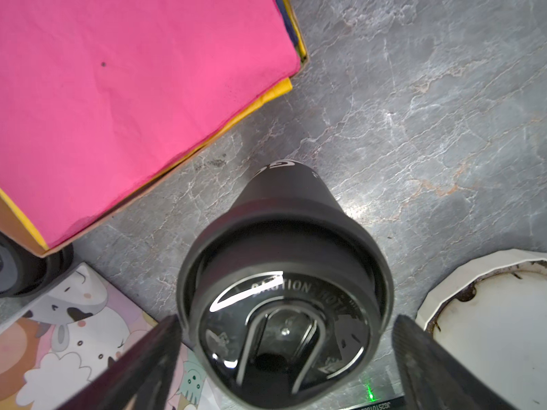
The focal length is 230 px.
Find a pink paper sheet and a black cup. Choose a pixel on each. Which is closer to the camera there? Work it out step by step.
Pink paper sheet: at (94, 87), depth ≈ 11.9 cm
Black cup: at (285, 294), depth ≈ 7.4 cm
Comparison: 7.4 < 11.9
Closer: black cup
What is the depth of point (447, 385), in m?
0.069
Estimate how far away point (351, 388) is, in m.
0.296
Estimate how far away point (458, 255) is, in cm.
21.7
